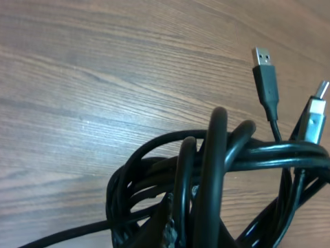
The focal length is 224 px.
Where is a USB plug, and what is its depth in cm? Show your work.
Pixel: (264, 66)
Edge pixels: (256, 86), (276, 81)
Size in pixels = √((276 - 256)² + (86 - 81)²) = 21 px
Physical size ≈ 1.3 cm
Depth = focal length · physical size / size in pixels = 224 · 1.3 / 21 = 13.9 cm
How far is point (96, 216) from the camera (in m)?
0.325
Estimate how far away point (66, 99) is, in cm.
33.5
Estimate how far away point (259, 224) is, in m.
0.132
